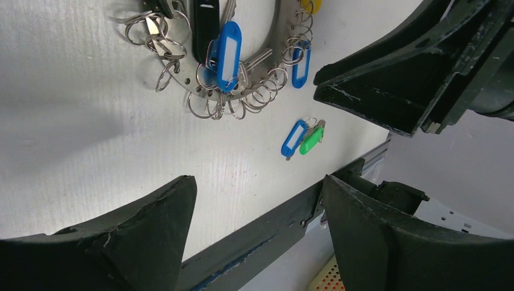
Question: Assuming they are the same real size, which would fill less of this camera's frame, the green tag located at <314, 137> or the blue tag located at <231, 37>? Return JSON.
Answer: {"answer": "the green tag"}

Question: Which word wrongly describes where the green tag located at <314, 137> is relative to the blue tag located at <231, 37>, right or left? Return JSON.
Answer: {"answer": "left"}

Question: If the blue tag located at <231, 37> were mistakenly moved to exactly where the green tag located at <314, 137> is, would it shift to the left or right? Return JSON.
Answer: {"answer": "right"}

